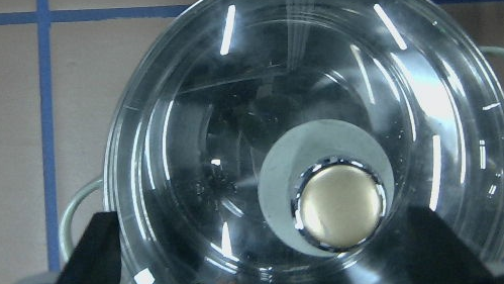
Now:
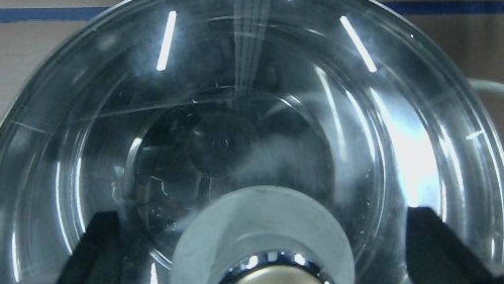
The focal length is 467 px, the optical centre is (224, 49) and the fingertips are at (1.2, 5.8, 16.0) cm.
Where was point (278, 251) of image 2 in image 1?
[338, 156]
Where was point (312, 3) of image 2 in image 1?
out of view
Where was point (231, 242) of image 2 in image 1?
[303, 157]
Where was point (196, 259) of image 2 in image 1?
[277, 172]
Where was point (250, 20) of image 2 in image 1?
[300, 7]
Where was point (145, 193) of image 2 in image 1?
[215, 156]
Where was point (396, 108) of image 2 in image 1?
[418, 69]
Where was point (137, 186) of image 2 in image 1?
[209, 149]
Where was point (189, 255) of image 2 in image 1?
[272, 169]
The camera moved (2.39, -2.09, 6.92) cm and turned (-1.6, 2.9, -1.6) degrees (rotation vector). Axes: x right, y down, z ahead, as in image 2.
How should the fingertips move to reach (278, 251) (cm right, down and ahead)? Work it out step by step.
Match in image 1: (338, 156)
Lens distortion: small
Corrected for the turn = (338, 156) rotated by (1.6, -2.9, 1.6) degrees = (310, 144)
Parallax in y = 144 - 251 = -107 px
Pixels from centre = 144 - 49 = 95 px
Depth = (focal length * move down - pixels from centre * move ahead) / parallax = (467 * (-2.09) - 95 * 6.92) / (-107) = (-976.03 - 657.4) / (-107) = -1633.43 / (-107) = 15.3 cm
Right of the camera = (x - centre x) * depth / focal length = (278 - 224) * 15.3 / 467 = 1.8 cm
Down from the camera = (y - centre y) * depth / focal length = (251 - 49) * 15.3 / 467 = 6.6 cm
Offset = (right, down, depth) - fingertips = (1.8, 6.6, 15.3) - (1.2, 5.8, 16.0) = (0.6, 0.8, -0.7) cm
If I closed now, would that point be between the fingertips? yes
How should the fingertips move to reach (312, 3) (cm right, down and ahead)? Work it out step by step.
Match in image 1: out of view, so can't triangulate
Depth: about 21.3 cm
Right of the camera = (x - centre x) * depth / focal length = (312 - 224) * 21.3 / 467 = 4.0 cm
Down from the camera = (y - centre y) * depth / focal length = (3 - 49) * 21.3 / 467 = -2.1 cm
Offset = (right, down, depth) - fingertips = (4.0, -2.1, 21.3) - (1.2, 5.8, 16.0) = (2.8, -7.9, 5.3) cm
If I closed now, would that point be between the fingertips? no
